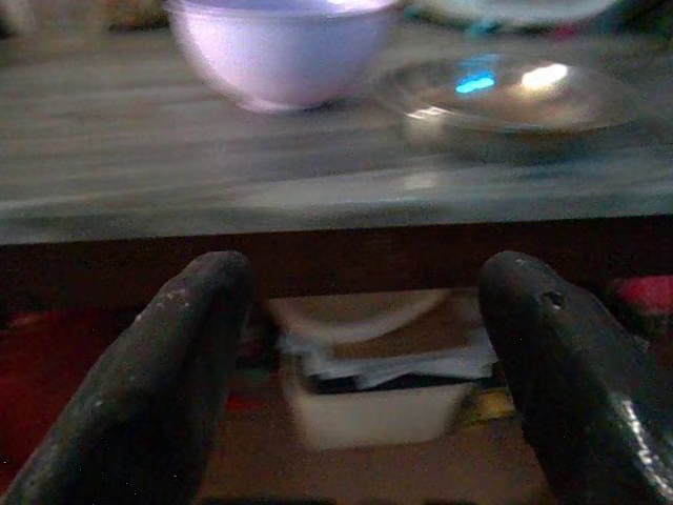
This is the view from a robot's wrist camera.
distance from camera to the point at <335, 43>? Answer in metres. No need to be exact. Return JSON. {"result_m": 0.26}
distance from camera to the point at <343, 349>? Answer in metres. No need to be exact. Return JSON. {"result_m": 0.70}
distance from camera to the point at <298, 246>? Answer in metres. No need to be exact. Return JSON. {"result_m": 0.24}
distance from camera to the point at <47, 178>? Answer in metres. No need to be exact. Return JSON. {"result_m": 0.23}
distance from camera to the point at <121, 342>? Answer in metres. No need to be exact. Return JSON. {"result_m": 0.06}
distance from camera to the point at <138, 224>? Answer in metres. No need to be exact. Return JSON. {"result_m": 0.22}
